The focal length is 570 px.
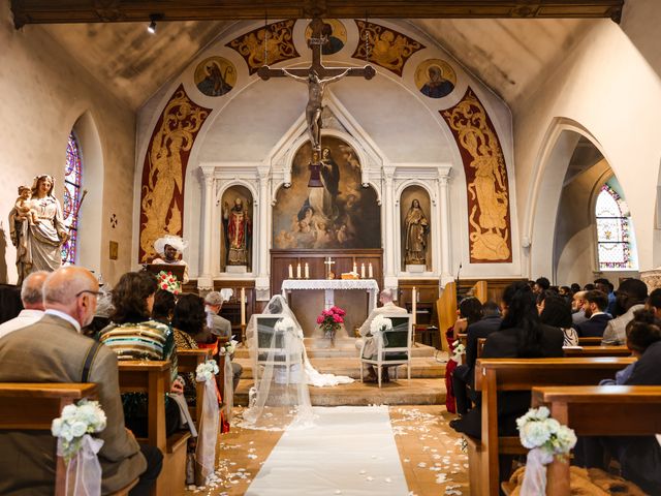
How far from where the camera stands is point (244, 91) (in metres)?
12.9

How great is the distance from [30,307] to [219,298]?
10.9ft

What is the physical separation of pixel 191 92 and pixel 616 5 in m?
8.59

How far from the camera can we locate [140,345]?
126 inches

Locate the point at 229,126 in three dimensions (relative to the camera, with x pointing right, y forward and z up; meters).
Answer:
(-2.27, 12.80, 2.73)

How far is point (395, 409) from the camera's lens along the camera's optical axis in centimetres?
675

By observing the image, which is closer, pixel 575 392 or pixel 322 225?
pixel 575 392

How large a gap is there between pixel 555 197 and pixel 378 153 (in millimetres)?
3807

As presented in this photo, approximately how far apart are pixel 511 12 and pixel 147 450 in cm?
790

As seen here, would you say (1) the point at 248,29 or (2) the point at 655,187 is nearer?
(2) the point at 655,187

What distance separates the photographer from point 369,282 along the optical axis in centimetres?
1118

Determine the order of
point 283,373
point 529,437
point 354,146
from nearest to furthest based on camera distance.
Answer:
point 529,437 → point 283,373 → point 354,146

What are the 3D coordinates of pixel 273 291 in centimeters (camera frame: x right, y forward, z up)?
(-125, 1236, -95)

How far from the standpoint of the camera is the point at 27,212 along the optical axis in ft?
23.7

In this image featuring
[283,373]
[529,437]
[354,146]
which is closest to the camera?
[529,437]

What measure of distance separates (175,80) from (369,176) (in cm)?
484

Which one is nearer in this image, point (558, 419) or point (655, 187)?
point (558, 419)

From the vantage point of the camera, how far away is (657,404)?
2234 millimetres

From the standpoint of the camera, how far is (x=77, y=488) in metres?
2.07

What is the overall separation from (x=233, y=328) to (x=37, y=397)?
9860 millimetres

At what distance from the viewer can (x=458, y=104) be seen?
12.9 m

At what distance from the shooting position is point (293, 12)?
28.3 ft

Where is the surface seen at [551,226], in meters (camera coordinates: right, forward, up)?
(4.54, 11.70, 0.44)
